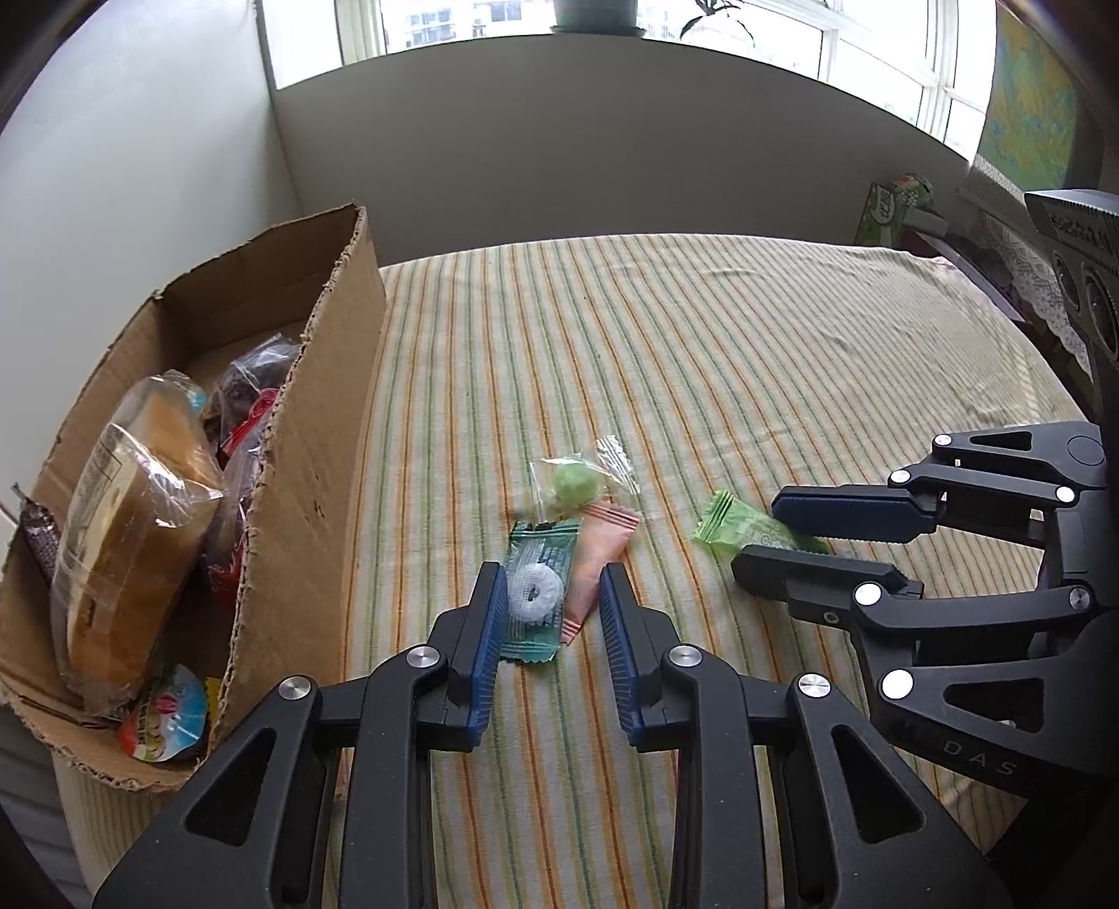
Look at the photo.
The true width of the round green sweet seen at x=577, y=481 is 1.5 centimeters.
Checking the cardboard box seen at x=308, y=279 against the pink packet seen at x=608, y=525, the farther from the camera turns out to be the cardboard box.
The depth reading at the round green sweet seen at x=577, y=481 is 14.4 centimeters.
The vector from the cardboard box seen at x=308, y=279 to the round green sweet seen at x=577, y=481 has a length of 20.1 centimeters.
